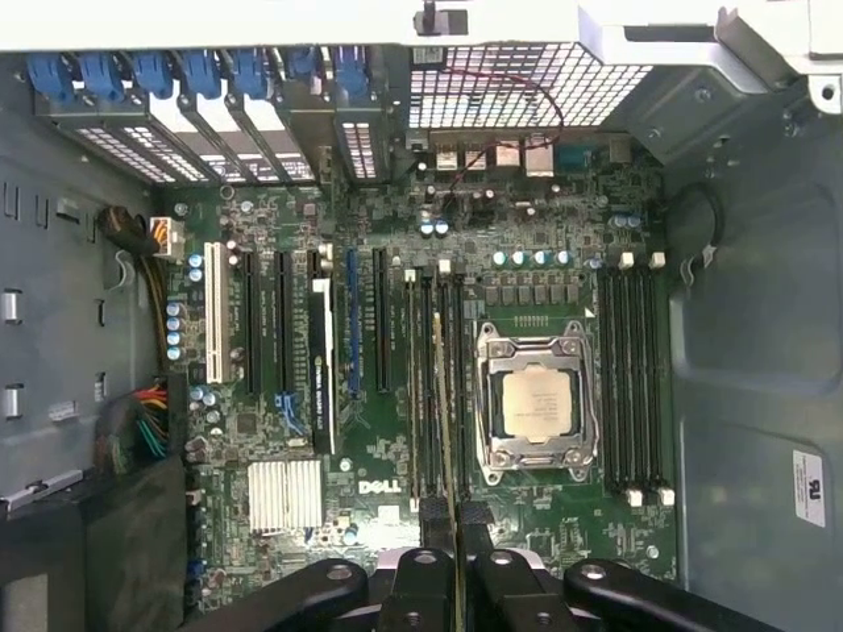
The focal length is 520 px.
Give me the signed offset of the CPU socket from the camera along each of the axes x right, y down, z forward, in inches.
[3.0, 1.9, 12.9]
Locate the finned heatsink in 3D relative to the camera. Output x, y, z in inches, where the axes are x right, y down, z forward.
[-3.2, 4.1, 12.5]
